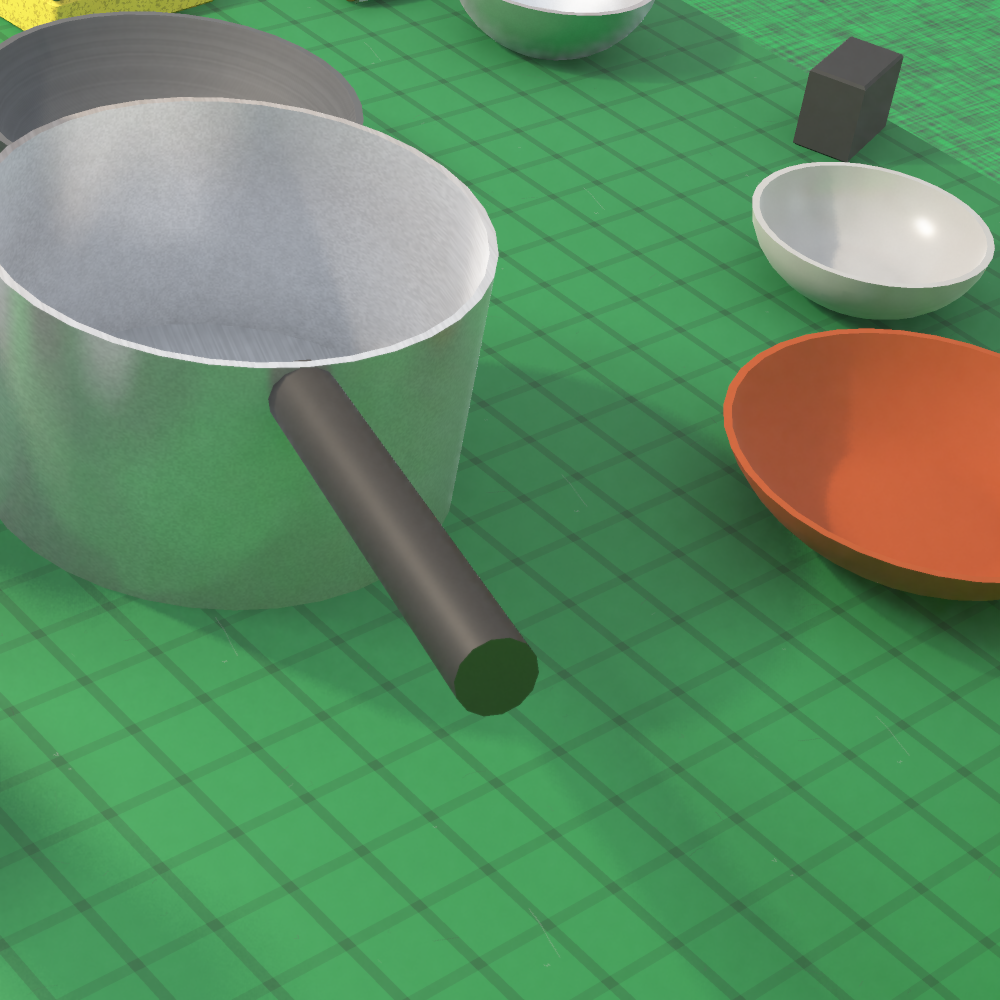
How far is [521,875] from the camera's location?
2.253 feet

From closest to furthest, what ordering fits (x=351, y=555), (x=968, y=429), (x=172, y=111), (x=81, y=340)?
1. (x=81, y=340)
2. (x=351, y=555)
3. (x=172, y=111)
4. (x=968, y=429)

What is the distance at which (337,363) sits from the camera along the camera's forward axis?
0.71 metres

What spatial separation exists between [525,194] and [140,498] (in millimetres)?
325

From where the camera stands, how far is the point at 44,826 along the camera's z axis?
676mm

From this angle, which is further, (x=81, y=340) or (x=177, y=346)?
(x=177, y=346)

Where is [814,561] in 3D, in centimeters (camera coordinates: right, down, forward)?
(10.9, 2.1, 82.9)

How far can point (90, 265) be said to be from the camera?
85.2cm

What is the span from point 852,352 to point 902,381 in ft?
0.07

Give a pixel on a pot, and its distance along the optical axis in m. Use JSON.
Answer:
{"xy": [217, 438], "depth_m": 0.721}

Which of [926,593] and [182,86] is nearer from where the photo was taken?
[926,593]

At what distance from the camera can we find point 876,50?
3.558ft

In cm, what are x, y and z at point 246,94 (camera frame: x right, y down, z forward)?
(-10.6, -16.9, 99.9)

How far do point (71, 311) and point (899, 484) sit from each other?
305 mm

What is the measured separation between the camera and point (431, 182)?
0.82 meters

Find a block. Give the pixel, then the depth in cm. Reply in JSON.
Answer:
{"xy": [847, 99], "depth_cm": 105.8}

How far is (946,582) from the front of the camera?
0.78 meters

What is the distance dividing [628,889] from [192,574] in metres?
0.17

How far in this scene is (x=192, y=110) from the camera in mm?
836
